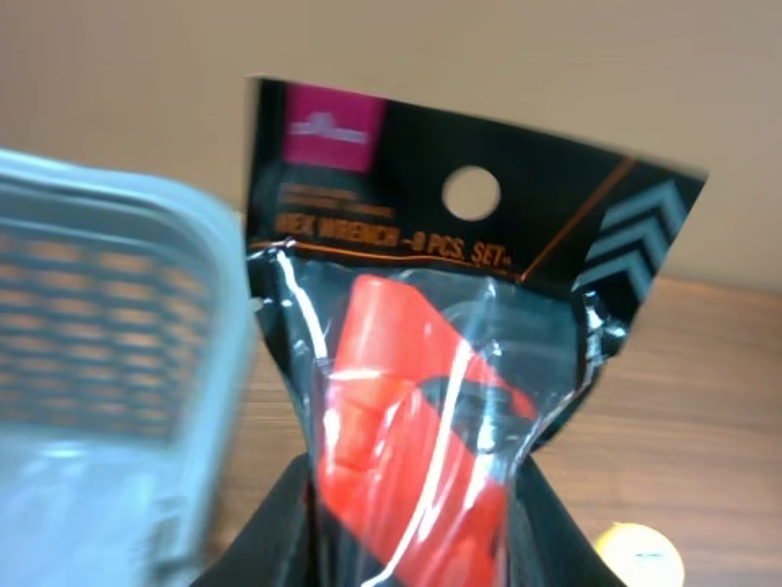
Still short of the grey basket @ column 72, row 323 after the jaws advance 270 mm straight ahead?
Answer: Nope.
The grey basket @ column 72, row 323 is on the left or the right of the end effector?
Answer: Left.
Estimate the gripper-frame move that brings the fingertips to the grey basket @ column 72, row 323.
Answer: Left: 199 mm / down: 77 mm / forward: 195 mm.
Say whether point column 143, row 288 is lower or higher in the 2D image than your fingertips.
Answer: Higher.
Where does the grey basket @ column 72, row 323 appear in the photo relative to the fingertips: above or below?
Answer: Above.
